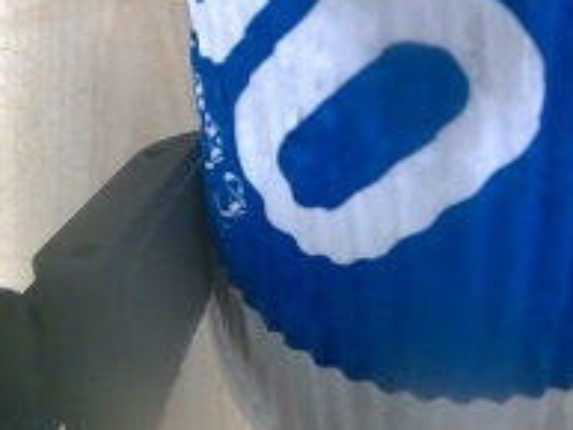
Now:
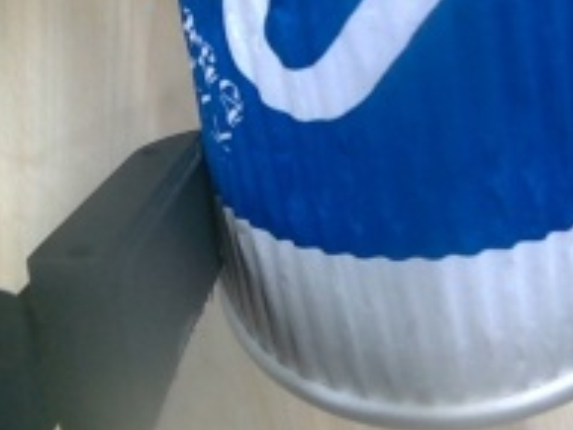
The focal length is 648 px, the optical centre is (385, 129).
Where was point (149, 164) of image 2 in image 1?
on the gripper
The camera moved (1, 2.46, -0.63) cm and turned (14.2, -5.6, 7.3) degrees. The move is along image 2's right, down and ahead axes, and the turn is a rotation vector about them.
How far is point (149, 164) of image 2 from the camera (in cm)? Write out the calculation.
In image 1: it moves with the camera, so can't triangulate
Depth by eye ≈ 8.0 cm
